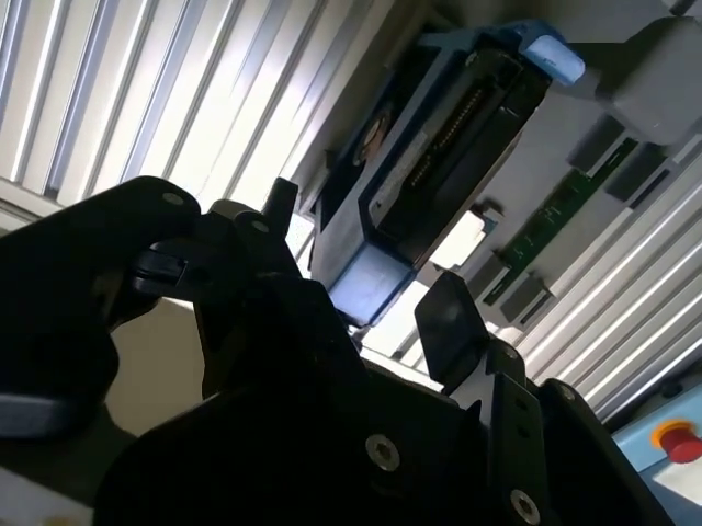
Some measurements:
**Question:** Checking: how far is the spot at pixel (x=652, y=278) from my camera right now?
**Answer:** about 13.2 inches

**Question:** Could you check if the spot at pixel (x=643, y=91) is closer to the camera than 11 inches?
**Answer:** yes

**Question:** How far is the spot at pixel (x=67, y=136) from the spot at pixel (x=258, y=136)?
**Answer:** about 4.6 inches

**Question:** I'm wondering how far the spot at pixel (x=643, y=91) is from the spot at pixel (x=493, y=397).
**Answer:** about 4.4 inches

